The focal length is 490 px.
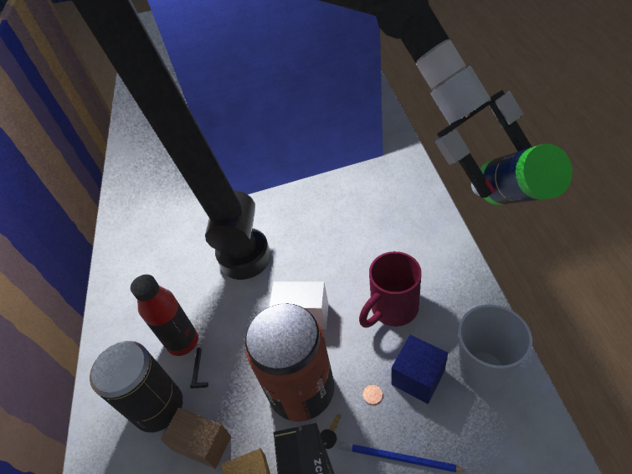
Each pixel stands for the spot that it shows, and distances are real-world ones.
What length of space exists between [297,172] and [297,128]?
9.4cm

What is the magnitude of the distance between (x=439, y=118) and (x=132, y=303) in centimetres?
160.8

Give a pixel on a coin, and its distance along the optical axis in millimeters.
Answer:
[372, 394], 603 millimeters

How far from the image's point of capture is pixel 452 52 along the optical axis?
57.0 cm

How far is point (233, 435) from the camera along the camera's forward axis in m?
0.595

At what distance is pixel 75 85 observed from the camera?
4.485ft

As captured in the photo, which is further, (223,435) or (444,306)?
(444,306)

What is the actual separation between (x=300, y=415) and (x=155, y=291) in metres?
0.226

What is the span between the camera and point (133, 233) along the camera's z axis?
2.737 feet

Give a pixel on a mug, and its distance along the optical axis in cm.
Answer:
[394, 279], 68.5 cm

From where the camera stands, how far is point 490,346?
1.984ft

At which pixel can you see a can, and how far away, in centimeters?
[136, 386], 52.4 centimeters

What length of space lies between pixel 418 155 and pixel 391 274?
11.41 inches

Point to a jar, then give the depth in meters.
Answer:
(290,361), 0.490 meters

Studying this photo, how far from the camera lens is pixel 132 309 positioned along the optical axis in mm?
733

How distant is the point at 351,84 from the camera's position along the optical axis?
75.2 centimetres

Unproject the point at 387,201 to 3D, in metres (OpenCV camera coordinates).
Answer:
(0.119, -0.059, 0.809)

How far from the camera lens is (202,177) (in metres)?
0.601

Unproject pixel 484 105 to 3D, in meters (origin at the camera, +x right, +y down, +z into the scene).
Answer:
(0.206, -0.162, 0.592)

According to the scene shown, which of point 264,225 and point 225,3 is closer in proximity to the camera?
point 225,3

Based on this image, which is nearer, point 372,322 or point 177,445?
point 177,445
